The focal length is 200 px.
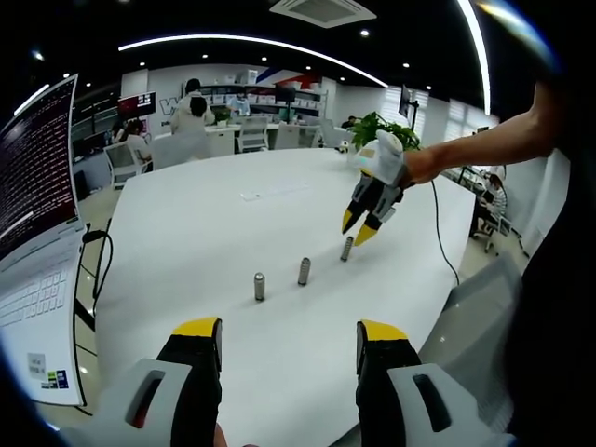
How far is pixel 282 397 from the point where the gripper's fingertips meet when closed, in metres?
0.16

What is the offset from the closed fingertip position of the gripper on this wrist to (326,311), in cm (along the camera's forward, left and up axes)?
(17.9, -4.9, -6.8)

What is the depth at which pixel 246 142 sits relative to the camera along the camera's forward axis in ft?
9.23

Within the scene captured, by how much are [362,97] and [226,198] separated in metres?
7.09

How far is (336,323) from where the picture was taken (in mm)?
276

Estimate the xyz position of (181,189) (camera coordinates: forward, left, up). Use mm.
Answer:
(635, 418, 160)

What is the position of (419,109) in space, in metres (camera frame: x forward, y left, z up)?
(4.068, -3.706, 3.627)

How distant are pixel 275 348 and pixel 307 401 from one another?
0.09 meters

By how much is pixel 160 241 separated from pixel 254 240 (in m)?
0.23

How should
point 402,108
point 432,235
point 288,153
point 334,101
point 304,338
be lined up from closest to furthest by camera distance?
1. point 304,338
2. point 432,235
3. point 288,153
4. point 402,108
5. point 334,101

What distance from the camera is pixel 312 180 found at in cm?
78.8

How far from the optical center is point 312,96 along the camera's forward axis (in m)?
5.44

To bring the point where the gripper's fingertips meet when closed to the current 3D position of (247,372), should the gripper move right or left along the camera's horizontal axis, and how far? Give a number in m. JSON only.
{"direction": "left", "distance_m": 0.063}

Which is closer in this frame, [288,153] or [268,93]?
[288,153]

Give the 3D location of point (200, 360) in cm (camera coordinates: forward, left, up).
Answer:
(6.2, 3.8, -5.2)

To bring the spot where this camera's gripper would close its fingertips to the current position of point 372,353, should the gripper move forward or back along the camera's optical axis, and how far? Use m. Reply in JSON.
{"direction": "back", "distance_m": 0.045}

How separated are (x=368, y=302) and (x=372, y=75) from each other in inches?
259.45

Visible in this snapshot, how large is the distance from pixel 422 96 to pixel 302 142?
4469 millimetres

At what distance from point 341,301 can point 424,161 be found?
0.914 ft

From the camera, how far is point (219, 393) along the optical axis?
61 mm

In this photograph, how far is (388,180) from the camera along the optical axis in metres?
0.27

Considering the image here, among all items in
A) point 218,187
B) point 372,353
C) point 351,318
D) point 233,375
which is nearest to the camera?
point 372,353

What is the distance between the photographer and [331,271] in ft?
1.22

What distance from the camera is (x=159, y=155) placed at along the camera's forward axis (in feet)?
3.04

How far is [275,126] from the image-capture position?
3.07 m

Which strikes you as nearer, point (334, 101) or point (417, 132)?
point (417, 132)

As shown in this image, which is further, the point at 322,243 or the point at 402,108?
the point at 402,108
